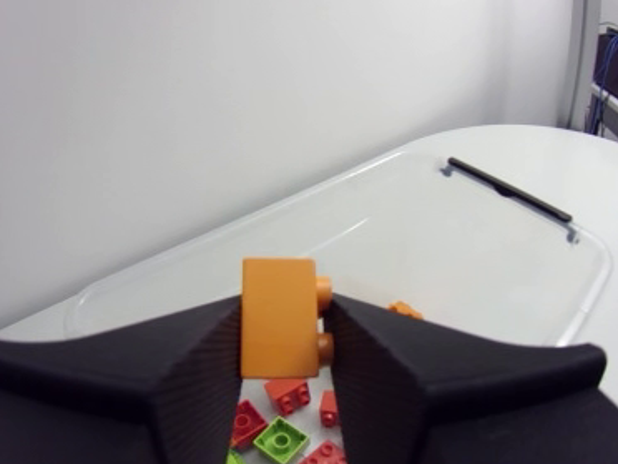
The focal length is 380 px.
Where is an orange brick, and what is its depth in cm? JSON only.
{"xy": [279, 316], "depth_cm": 9.4}
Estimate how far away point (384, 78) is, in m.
0.609
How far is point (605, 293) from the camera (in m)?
0.328
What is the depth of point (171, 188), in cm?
48.2
